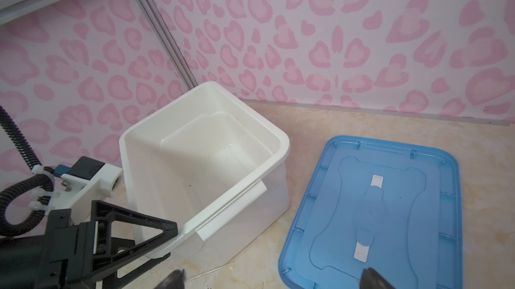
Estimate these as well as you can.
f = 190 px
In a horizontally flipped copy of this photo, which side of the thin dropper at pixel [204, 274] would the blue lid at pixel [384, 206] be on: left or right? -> left
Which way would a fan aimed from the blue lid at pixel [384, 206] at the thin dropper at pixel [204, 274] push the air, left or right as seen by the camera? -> left
